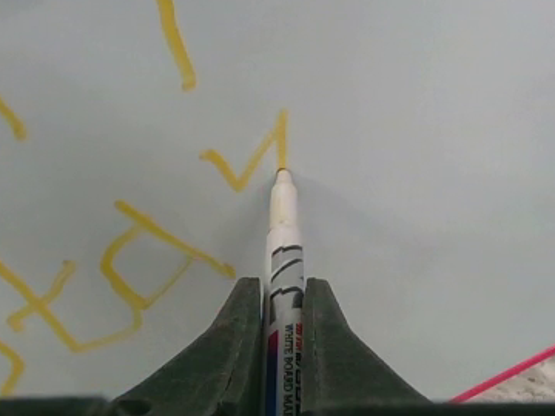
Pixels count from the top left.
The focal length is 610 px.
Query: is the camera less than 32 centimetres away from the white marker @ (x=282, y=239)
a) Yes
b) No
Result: a
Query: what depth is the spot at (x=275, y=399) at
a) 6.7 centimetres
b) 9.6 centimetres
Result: b
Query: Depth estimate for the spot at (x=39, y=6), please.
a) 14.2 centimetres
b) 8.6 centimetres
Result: a
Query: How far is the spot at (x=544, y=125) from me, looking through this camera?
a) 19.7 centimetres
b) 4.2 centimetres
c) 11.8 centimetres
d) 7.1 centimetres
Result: a
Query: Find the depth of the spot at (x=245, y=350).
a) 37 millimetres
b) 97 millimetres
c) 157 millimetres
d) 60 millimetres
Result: b
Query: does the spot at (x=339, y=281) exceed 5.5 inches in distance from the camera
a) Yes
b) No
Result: a
